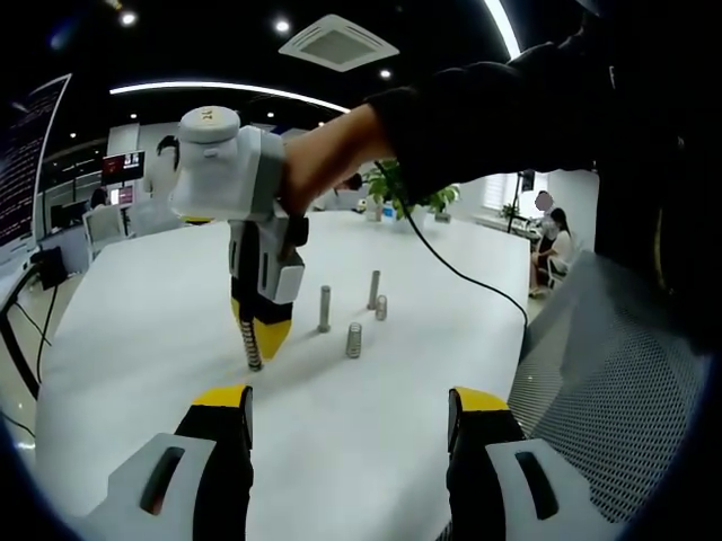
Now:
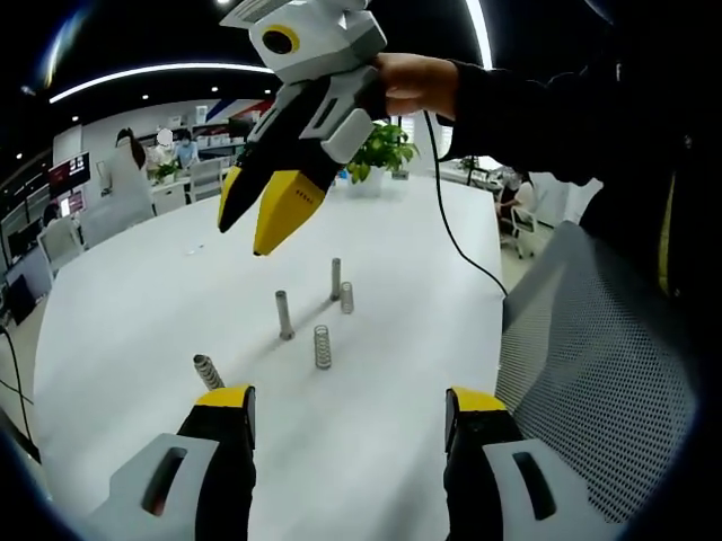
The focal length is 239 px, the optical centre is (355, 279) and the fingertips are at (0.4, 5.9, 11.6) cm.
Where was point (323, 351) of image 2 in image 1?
[354, 344]
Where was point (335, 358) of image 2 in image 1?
[364, 353]
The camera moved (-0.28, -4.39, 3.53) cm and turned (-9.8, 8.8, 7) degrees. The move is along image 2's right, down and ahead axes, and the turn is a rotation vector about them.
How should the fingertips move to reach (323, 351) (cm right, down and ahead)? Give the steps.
In image 1: (354, 344)
Lens distortion: small
With the camera's turn undone = (354, 344) rotated by (9.8, -8.8, -7) degrees = (323, 304)
Parallax in y = 304 - 351 = -47 px
Pixels from centre = 304 - 279 = 25 px
Depth = (focal length * move down - pixels from centre * move ahead) / parallax = (239 * (-4.39) - 25 * 3.53) / (-47) = (-1049.21 - 88.25) / (-47) = -1137.46 / (-47) = 24.2 cm
Right of the camera ≈ -3.4 cm
Down from the camera ≈ 7.5 cm
From the fingertips = (right, down, depth) - fingertips = (-3.4, 7.5, 24.2) - (0.4, 5.9, 11.6) = (-3.8, 1.6, 12.6) cm
Is that point where the fingertips would close? no
